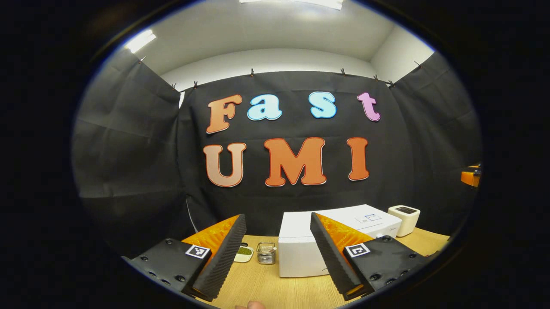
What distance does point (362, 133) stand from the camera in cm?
78.6

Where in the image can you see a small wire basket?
(266, 252)

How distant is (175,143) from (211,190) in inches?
20.36

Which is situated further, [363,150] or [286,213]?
[363,150]

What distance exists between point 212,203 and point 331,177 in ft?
2.726

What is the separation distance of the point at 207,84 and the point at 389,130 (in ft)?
5.216

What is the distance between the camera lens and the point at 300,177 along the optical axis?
0.775 metres

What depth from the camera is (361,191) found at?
2.388 feet

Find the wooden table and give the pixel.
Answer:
(266, 287)

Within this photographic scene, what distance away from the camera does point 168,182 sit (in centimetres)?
71.9

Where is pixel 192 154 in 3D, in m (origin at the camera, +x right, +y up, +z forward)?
(-0.644, 0.016, 0.928)

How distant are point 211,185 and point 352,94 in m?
1.288

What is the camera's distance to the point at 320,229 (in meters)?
0.107

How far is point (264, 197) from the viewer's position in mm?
786

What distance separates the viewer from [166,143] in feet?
2.532

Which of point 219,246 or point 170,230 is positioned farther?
point 170,230

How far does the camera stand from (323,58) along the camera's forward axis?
39.98 inches

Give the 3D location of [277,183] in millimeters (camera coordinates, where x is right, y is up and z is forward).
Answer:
(11, -174, 779)

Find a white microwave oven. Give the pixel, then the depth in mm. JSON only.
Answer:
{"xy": [300, 246], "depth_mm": 299}

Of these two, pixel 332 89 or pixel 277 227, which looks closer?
pixel 277 227
